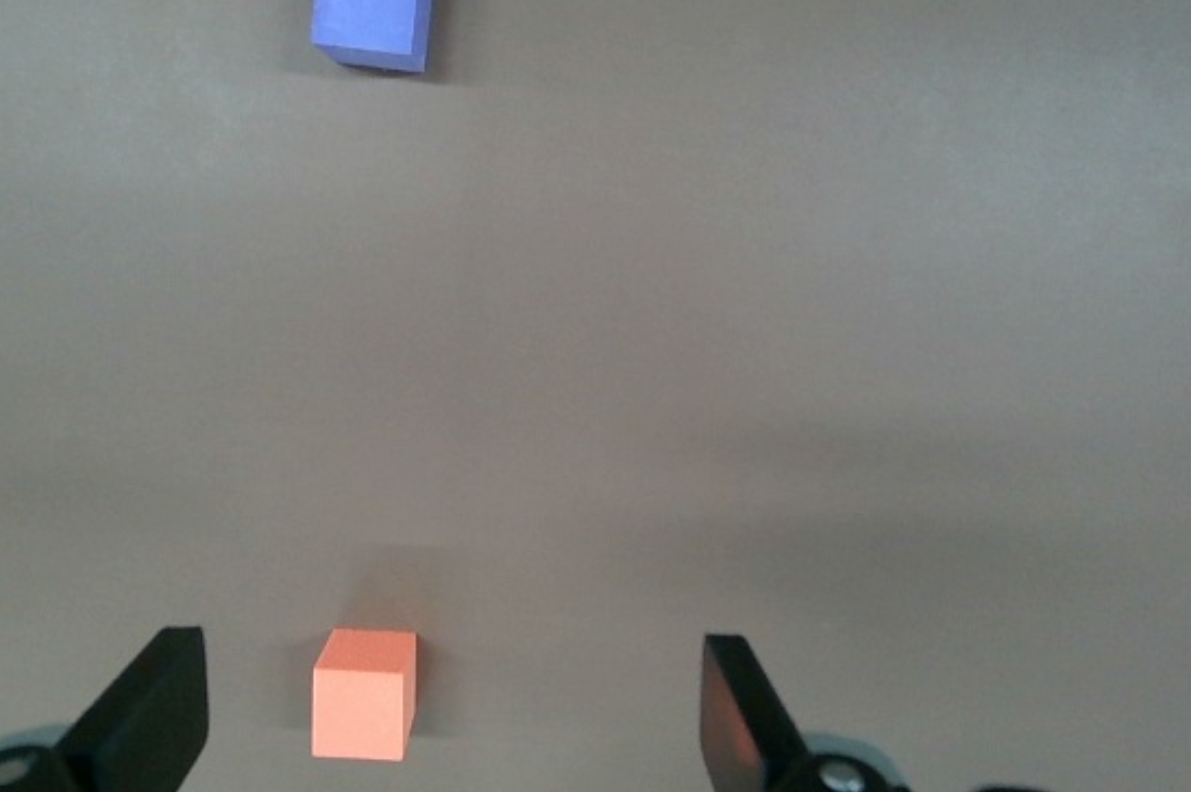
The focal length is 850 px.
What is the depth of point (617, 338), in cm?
57.4
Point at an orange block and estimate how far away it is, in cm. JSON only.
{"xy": [362, 695], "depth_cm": 54.7}
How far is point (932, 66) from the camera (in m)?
0.55
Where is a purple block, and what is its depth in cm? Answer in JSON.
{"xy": [371, 1], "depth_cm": 48.8}
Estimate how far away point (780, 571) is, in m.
0.60
